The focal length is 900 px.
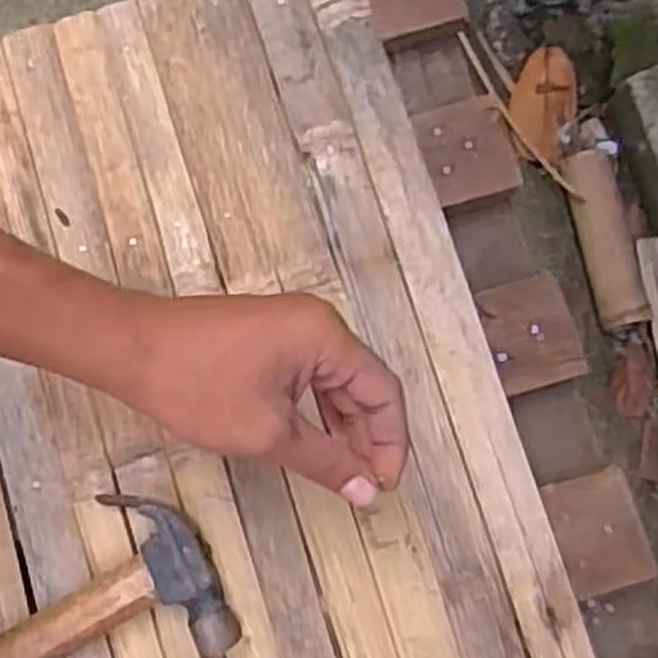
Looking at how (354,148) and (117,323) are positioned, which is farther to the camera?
(354,148)

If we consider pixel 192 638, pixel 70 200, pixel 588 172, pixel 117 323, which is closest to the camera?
pixel 117 323

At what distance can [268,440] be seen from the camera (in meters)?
0.36

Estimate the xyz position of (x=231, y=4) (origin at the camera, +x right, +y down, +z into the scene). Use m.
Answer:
(-0.056, -0.184, 0.512)

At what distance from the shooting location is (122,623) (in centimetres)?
44.6

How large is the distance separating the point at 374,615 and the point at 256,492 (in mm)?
86

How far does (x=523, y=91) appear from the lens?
0.98 meters

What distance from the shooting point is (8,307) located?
0.32 meters

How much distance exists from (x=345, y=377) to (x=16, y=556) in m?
0.21

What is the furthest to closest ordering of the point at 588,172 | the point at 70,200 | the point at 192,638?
1. the point at 588,172
2. the point at 70,200
3. the point at 192,638

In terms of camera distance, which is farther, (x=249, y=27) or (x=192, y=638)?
(x=249, y=27)

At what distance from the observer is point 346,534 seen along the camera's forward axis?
0.46m

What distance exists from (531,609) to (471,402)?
0.11 m

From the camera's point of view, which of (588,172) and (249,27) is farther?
(588,172)

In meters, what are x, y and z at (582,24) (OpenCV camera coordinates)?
(0.270, -0.324, 0.976)

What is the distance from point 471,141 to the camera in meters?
0.51

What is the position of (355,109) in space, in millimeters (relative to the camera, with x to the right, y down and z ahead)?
(15, -121, 498)

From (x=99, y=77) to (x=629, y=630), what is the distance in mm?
418

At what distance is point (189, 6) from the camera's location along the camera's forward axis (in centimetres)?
51.2

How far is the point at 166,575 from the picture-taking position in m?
0.43

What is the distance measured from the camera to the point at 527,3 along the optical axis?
1009 millimetres

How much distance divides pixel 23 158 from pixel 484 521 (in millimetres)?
318

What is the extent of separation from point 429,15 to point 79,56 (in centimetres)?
20.1
